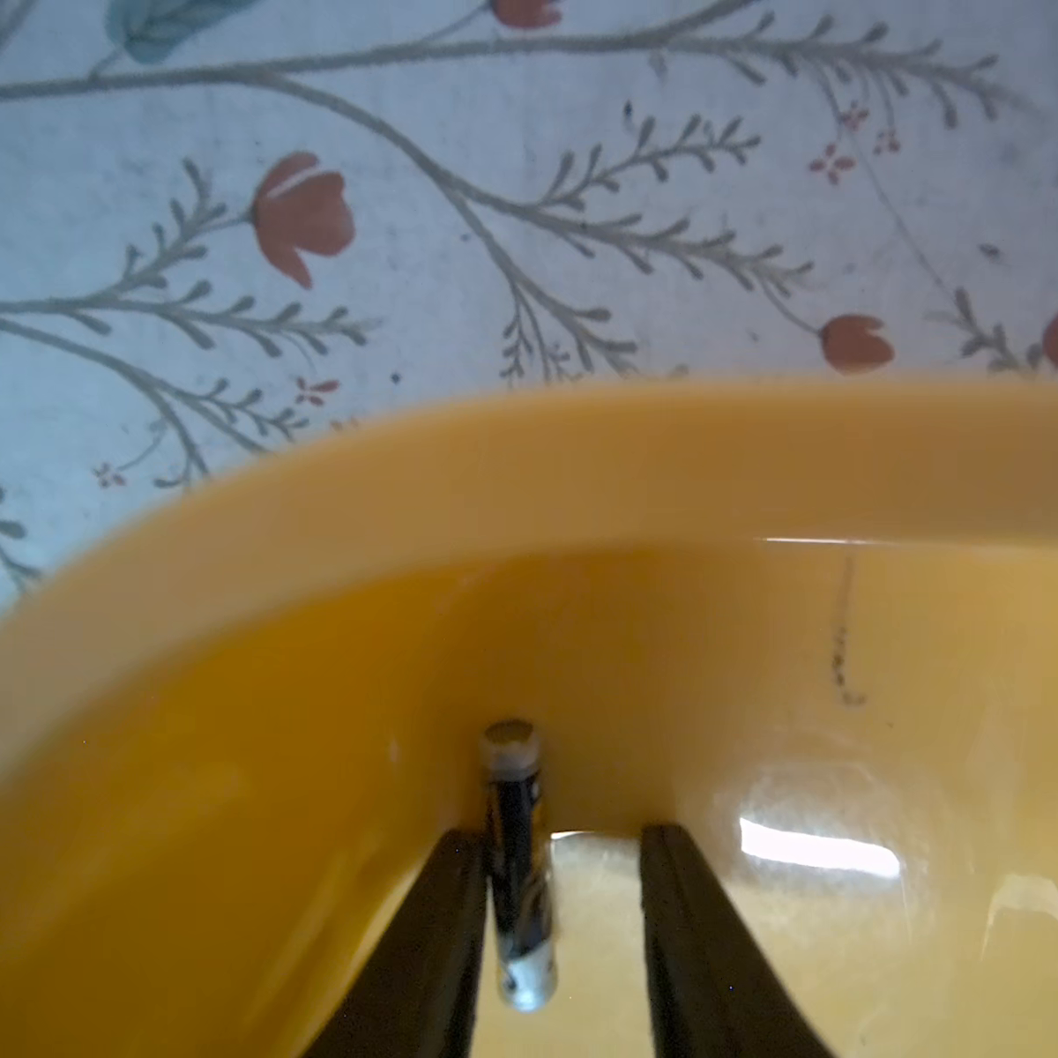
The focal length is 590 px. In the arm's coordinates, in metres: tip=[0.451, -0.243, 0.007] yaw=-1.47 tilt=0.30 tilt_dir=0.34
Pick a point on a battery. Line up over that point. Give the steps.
Battery: pixel (522, 887)
Spot straight below the gripper: (581, 859)
Offset right in the image ≈ -0.009 m
Offset up in the image ≈ 0.001 m
Image right, in the arm's axes = (cos(yaw), sin(yaw)) = (cos(-1.47), sin(-1.47)) = (0.101, -0.995)
Image up, in the arm's axes = (-sin(yaw), cos(yaw)) = (0.995, 0.101)
Move = offset right × image right + offset up × image up = -0.009 × (0.101, -0.995) + 0.001 × (0.995, 0.101) = (0.000, 0.009) m
Target = tip + move = (0.451, -0.243) + (0.000, 0.009) = (0.451, -0.234) m
Length of the move = √(0.000² + 0.009²) = 0.009 m
Lined up to begin with (within 0.02 m)? 0.009 < 0.02, so yes
